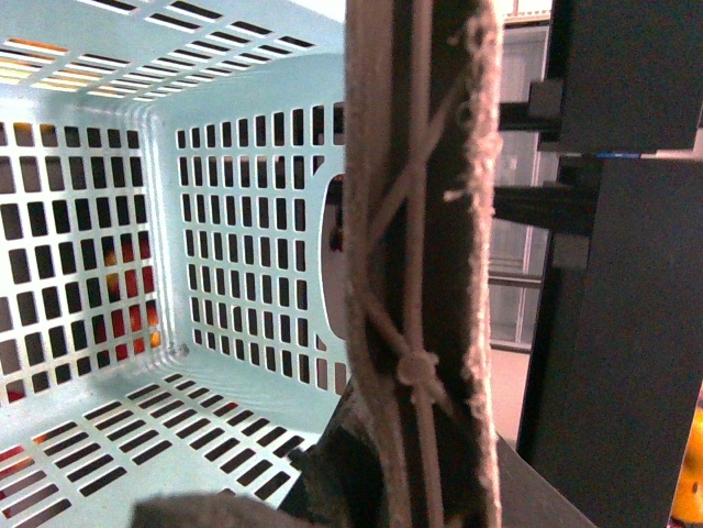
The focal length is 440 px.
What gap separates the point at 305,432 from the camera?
295 mm

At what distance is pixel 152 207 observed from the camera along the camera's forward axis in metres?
0.340

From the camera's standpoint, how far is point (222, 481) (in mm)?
260

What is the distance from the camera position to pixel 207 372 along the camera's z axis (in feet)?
1.163

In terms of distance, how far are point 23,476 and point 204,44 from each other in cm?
26.5

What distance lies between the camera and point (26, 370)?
286 millimetres

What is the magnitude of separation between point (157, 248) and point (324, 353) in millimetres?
161

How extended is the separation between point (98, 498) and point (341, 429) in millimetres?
232

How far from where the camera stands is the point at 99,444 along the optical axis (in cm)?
28.0

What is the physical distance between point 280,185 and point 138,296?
0.148 m

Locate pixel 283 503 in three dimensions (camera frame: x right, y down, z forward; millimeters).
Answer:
(-11, 39, 72)

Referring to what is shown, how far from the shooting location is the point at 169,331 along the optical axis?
0.370 m

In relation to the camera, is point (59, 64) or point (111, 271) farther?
point (111, 271)

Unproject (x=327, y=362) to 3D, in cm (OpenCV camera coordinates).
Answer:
(-1.6, 6.4, 30.8)

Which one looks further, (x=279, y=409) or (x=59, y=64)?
(x=279, y=409)

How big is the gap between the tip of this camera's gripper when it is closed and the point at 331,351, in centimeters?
20.7

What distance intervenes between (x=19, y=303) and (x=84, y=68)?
0.498 ft

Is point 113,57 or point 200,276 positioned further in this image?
point 200,276

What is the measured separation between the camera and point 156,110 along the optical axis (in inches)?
12.43

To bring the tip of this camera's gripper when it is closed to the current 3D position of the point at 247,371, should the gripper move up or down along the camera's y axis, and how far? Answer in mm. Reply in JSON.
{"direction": "down", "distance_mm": 60}

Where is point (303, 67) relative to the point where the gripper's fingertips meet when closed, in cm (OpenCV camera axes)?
(-3.6, -13.7, 14.9)

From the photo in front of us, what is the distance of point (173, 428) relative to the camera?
297mm

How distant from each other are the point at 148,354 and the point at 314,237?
0.180 m

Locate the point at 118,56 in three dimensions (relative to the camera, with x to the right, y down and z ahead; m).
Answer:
(-0.115, -0.105, 0.214)
